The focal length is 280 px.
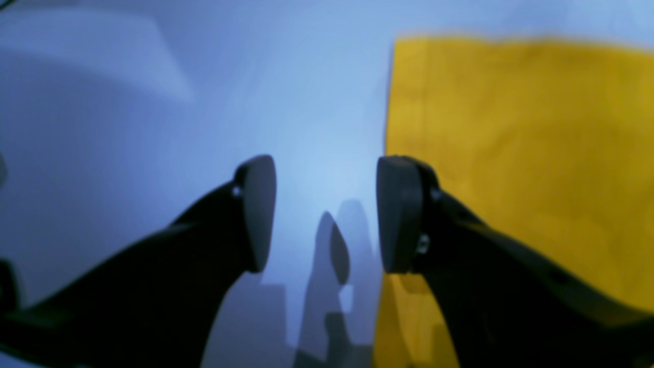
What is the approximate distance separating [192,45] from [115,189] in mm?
129

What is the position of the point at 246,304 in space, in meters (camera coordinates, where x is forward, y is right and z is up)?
(0.164, -0.051, -0.070)

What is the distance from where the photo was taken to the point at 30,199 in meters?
0.23

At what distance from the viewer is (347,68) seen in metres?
0.18

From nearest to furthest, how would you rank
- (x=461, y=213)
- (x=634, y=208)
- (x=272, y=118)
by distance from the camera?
(x=461, y=213)
(x=634, y=208)
(x=272, y=118)

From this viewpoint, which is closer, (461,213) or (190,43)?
(461,213)

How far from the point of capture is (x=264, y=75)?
7.88 inches

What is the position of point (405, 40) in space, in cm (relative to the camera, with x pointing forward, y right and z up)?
(17.8, 4.7, 9.4)

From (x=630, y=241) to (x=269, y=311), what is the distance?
7.22 inches

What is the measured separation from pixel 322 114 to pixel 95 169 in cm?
19.1

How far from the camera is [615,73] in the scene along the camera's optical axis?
0.468 ft

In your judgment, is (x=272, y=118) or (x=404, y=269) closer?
(x=404, y=269)

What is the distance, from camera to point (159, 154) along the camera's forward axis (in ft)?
0.68

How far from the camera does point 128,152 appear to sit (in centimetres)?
21.6

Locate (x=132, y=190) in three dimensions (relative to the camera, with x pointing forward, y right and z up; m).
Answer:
(0.206, -0.149, -0.003)

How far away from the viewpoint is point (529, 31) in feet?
0.52

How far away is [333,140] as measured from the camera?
174 mm

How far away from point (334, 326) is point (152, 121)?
0.20 meters

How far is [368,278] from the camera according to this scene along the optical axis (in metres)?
0.15

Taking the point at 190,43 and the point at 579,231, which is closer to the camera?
the point at 579,231

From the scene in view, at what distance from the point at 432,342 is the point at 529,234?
0.235 ft

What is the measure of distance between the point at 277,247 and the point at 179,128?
123mm

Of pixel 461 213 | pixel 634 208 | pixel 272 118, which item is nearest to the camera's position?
pixel 461 213
